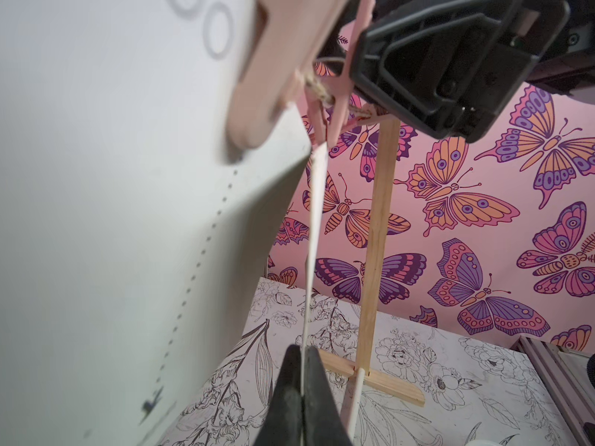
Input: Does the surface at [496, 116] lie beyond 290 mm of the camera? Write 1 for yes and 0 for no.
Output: 0
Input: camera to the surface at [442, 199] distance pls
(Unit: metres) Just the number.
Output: 0.598
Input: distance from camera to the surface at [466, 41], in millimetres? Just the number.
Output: 114
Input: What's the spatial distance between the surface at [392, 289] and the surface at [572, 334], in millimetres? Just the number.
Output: 396
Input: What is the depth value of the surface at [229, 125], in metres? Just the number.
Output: 0.056
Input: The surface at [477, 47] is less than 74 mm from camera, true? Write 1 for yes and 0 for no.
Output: 0
